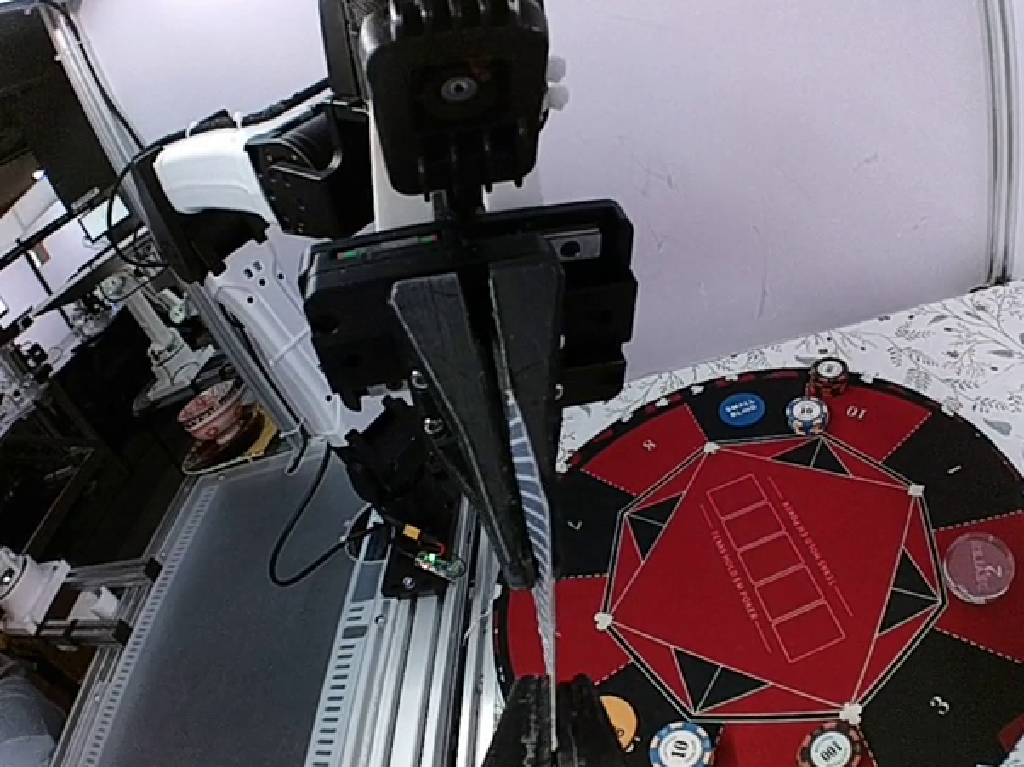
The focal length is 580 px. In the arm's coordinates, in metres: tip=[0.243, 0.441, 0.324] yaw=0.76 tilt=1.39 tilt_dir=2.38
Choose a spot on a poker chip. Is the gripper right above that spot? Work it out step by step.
Poker chip: pixel (682, 750)
Spot straight below the gripper: below the picture
Gap right in the picture ≈ -0.001 m
Gap up in the picture ≈ 0.080 m
Picture right, in the arm's axes = (cos(yaw), sin(yaw)) = (cos(0.76), sin(0.76)) = (0.725, 0.689)
Picture up, in the arm's axes = (-sin(yaw), cos(yaw)) = (-0.689, 0.725)
Move = gap right × picture right + gap up × picture up = -0.001 × (0.725, 0.689) + 0.080 × (-0.689, 0.725) = (-0.056, 0.057) m
Goal = tip + move = (0.243, 0.441) + (-0.056, 0.057) = (0.187, 0.498) m
Length of the move = √((-0.056)² + 0.057²) = 0.080 m
Lined up (within 0.02 m)? 0.080 ≥ 0.02, so no
